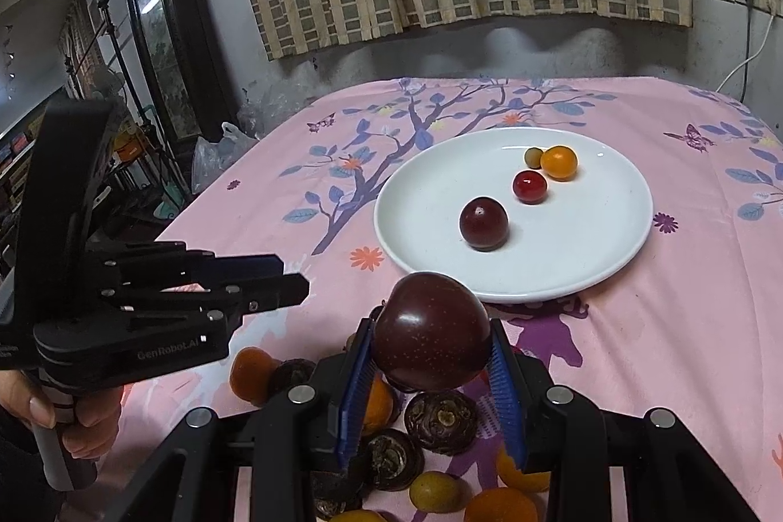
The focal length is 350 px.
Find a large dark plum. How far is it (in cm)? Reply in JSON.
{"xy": [431, 331], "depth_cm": 10.1}
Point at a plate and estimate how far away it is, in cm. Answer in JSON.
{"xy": [602, 250], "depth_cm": 26.7}
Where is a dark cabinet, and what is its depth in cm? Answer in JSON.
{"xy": [167, 22], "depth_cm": 98.8}
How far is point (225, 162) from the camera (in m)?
1.158
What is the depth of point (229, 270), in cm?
18.0
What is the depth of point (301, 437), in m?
0.065
